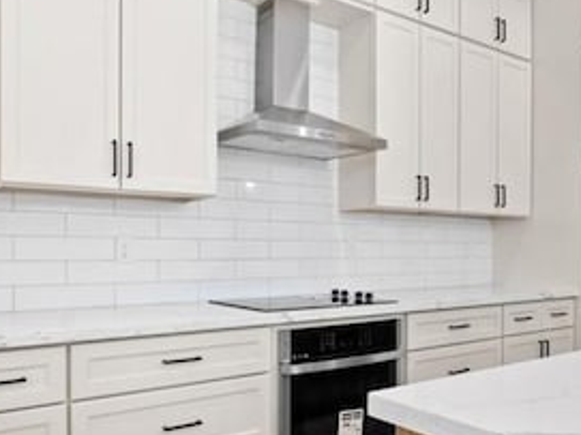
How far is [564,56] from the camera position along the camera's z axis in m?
3.70

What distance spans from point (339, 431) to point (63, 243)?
4.55 ft

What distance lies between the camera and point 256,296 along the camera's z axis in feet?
9.69

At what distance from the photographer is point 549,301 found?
3450 mm

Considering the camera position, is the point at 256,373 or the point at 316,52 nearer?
the point at 256,373

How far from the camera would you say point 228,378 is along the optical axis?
2.20 meters

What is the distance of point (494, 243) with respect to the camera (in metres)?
4.12

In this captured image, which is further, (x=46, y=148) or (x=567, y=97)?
(x=567, y=97)

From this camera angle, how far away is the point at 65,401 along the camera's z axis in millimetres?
1862

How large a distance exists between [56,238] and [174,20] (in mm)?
995

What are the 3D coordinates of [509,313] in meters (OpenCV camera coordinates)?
(1.21, 0.53, 3.22)

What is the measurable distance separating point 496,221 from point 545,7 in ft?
4.62

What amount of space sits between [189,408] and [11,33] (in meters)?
1.43

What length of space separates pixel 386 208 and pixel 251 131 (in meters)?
0.96

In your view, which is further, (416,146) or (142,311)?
(416,146)

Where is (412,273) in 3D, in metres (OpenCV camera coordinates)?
(0.76, 0.35, 3.67)

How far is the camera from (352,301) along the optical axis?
2941mm

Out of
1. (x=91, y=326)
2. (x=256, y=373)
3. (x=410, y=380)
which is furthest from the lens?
(x=410, y=380)

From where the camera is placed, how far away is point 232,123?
2.94 metres

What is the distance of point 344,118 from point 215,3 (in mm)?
1035

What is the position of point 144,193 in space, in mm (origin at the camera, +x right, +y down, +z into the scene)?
(-578, -89, 2432)

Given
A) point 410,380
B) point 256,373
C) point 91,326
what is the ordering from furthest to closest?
point 410,380, point 256,373, point 91,326

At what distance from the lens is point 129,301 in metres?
2.60
